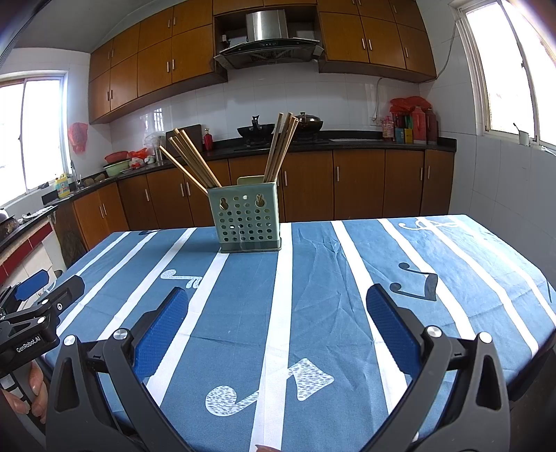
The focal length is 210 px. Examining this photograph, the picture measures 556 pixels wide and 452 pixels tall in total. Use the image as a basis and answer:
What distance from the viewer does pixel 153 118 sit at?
1.859m

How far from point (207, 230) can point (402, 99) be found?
214.9 centimetres

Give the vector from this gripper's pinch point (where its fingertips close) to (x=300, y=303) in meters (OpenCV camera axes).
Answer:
(0.031, 0.076, 0.165)

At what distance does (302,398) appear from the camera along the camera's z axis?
0.163 m

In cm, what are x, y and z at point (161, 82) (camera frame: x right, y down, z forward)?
(-103.4, -127.5, 138.7)

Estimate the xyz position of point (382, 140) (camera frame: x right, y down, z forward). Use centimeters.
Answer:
(95.0, -77.2, 168.5)

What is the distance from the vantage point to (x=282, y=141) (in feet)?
1.091

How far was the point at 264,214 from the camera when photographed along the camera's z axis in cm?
40.6

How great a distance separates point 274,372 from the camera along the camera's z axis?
196 millimetres

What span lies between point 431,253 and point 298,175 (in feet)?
4.058

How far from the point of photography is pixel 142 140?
1.958 meters

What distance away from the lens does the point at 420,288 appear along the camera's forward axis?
0.280 meters

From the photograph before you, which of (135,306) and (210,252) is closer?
(135,306)

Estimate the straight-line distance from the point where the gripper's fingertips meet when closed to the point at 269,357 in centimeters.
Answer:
14.4

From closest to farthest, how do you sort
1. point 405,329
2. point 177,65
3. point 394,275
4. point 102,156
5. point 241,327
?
point 405,329
point 241,327
point 394,275
point 177,65
point 102,156

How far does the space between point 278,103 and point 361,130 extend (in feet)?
2.767

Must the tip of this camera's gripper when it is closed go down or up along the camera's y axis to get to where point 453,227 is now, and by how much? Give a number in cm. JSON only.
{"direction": "up", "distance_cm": 3.1}

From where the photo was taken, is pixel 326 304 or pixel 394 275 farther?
pixel 394 275

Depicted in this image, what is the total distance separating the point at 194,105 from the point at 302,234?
202.2 centimetres

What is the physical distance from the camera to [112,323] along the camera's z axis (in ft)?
0.806

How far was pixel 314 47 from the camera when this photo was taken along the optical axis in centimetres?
125.7

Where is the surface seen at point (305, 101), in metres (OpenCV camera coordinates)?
(0.260, -1.174, 1.782)

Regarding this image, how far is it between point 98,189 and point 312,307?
193.4cm

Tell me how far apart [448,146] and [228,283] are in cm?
204.9

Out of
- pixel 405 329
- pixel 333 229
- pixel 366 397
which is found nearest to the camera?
pixel 405 329

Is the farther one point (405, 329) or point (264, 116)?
point (264, 116)

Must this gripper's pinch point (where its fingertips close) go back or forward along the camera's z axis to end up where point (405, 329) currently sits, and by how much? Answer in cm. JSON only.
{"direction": "back", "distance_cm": 6.0}
